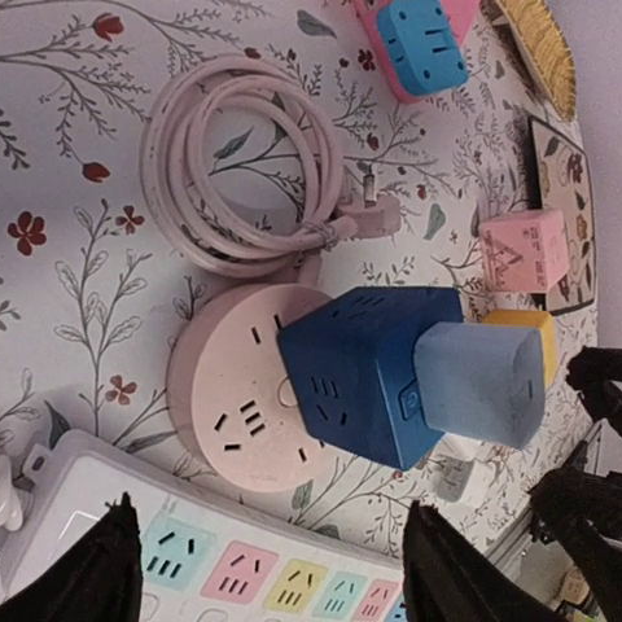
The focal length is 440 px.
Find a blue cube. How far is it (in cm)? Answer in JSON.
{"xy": [347, 353], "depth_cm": 15.9}
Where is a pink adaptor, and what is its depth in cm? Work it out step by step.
Pixel: (232, 404)
Edge pixels: (246, 285), (253, 490)
Apparent size = sqrt((253 - 246)**2 + (490 - 285)**2) = 205 px
Physical size ~ 9.4 cm
Depth = focal length * physical size / apparent size = 440 * 9.4 / 205 = 20.2 cm
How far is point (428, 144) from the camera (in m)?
0.299
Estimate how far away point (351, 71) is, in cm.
25.5
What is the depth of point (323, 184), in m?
0.227
